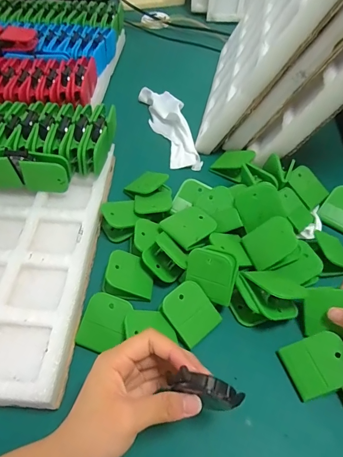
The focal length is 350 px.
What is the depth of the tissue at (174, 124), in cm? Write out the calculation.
Edges: (145, 87), (182, 168)
Physical size ≈ 14.6 cm
Size in pixels = √((182 - 145)² + (168 - 87)²) = 89 px
Distance from the camera = focal length · physical size / size in pixels = 350 · 14.6 / 89 = 57.4 cm
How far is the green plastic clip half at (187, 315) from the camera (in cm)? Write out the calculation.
Edges: (173, 289), (208, 334)
Physical size ≈ 5.7 cm
Size in pixels = √((208 - 173)² + (334 - 289)²) = 57 px
Distance from the camera = focal length · physical size / size in pixels = 350 · 5.7 / 57 = 35.0 cm
